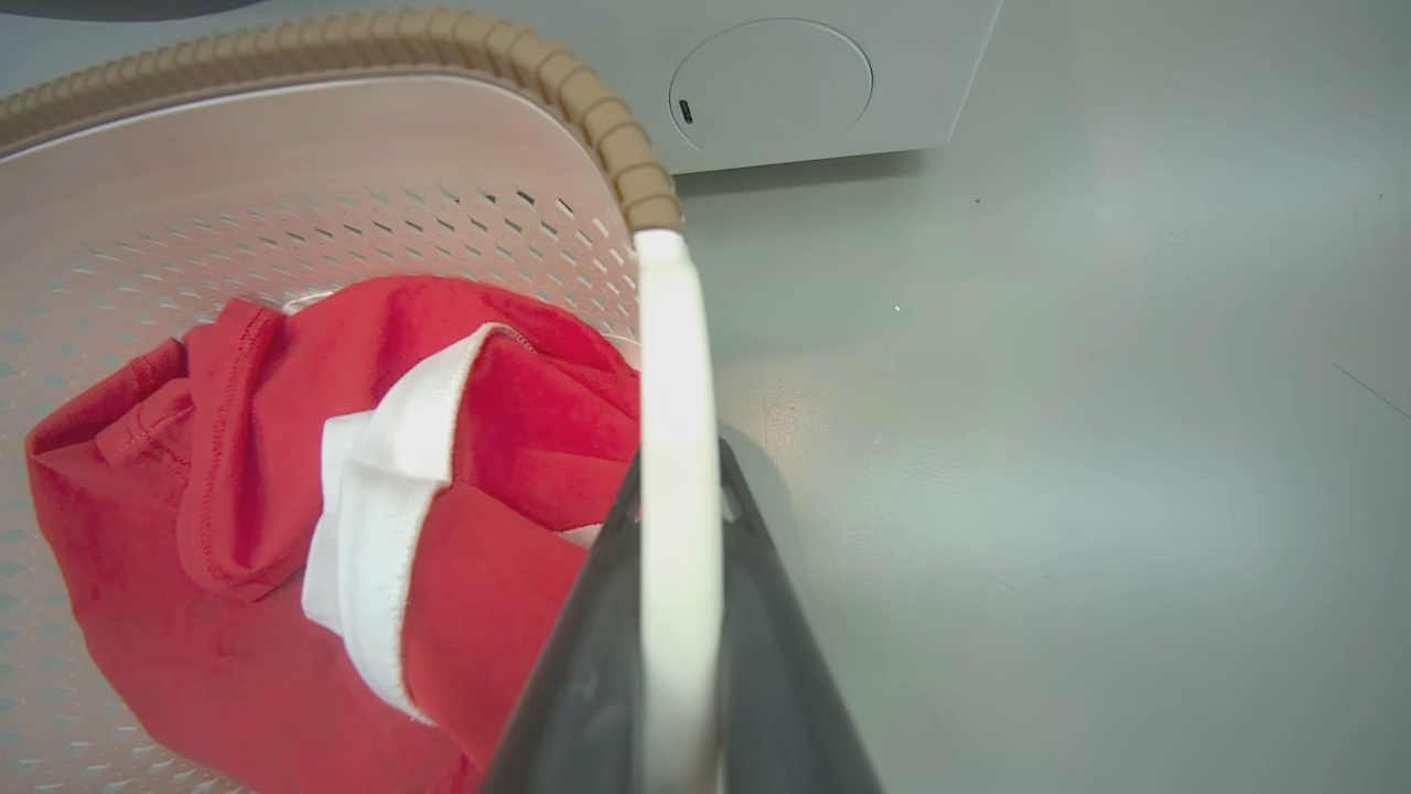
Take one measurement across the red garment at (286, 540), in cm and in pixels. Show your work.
True size ≈ 17.8 cm
Edge pixels: (185, 756), (410, 277)
Apparent size = √((410 - 185)² + (756 - 277)²) = 529 px
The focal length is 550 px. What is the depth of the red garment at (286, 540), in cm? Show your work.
Depth = focal length × true size / apparent size = 550 × 17.8 / 529 = 18.5 cm
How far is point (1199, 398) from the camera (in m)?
0.20
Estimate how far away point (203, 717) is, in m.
0.17
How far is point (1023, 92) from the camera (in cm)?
22.9
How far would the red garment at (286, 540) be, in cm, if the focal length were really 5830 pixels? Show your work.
Depth = focal length × true size / apparent size = 5830 × 17.8 / 529 = 196.2 cm
